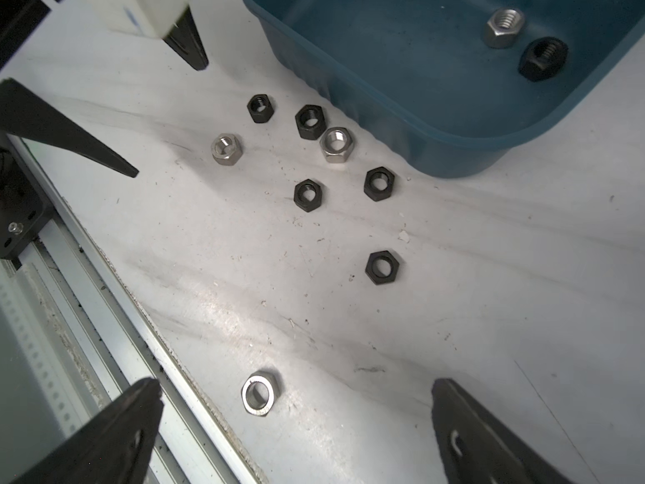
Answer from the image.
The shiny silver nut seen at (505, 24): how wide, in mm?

Approx. 24 millimeters.

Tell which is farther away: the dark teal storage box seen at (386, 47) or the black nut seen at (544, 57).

The dark teal storage box.

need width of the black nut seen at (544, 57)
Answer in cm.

Approx. 2.8 centimeters.

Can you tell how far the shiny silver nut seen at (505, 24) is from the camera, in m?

Approx. 0.219 meters.

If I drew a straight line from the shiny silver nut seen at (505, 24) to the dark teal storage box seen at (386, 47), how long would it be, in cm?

Approx. 8.9 centimeters.

